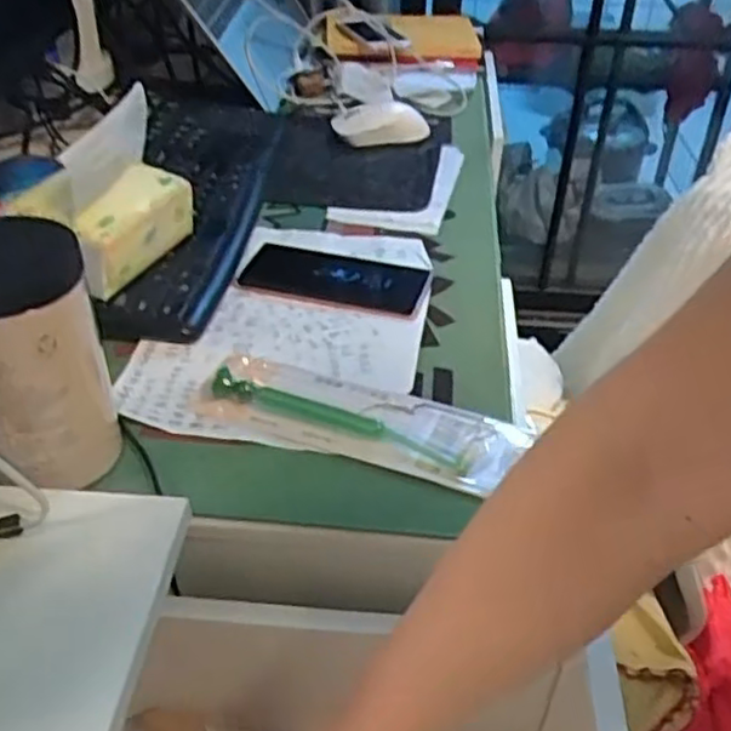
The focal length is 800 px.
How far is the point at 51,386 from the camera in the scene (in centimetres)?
44.3

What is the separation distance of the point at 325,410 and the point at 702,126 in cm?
150.8

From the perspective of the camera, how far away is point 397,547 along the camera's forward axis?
47.0 centimetres

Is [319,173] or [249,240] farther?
[319,173]

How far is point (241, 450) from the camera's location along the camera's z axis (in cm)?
52.7

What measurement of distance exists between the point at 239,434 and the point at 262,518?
79 millimetres

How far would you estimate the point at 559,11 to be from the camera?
1.68 metres

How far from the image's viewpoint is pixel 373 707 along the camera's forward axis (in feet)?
1.09

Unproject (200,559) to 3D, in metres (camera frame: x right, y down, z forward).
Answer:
(-0.100, 0.117, 0.478)

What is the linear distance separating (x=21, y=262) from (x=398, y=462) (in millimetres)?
250

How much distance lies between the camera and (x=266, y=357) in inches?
23.88

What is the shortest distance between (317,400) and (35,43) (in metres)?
0.61

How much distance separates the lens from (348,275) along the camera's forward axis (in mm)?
697

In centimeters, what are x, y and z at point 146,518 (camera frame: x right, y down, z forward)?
(-12.3, 8.6, 44.6)

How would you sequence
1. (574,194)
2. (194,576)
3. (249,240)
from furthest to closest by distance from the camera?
(574,194), (249,240), (194,576)

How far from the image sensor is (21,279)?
0.42 meters

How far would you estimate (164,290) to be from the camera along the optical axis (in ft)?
2.09

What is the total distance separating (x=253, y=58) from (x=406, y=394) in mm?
640

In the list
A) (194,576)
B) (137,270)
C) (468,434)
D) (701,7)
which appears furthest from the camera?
(701,7)

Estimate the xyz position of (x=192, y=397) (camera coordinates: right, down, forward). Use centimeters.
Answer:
(-12.3, 2.3, 56.8)

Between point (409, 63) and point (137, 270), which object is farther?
point (409, 63)

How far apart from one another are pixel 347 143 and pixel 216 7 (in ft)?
0.79

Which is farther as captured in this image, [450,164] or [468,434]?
[450,164]
